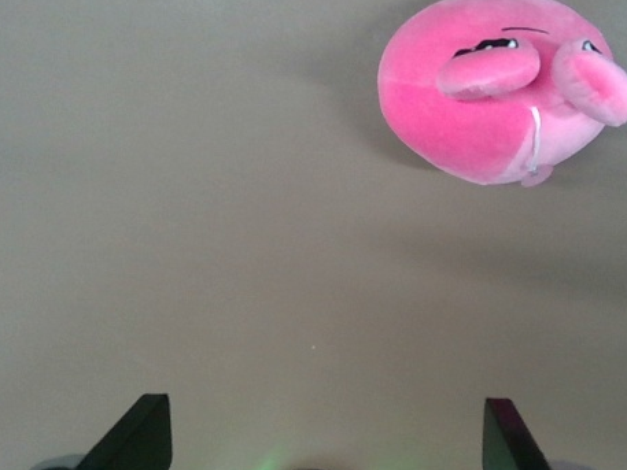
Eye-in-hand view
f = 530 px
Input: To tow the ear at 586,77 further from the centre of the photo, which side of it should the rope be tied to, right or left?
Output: right
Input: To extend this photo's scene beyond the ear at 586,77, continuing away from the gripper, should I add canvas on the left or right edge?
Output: right
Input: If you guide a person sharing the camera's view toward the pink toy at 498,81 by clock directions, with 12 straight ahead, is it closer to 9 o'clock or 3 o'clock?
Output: 3 o'clock
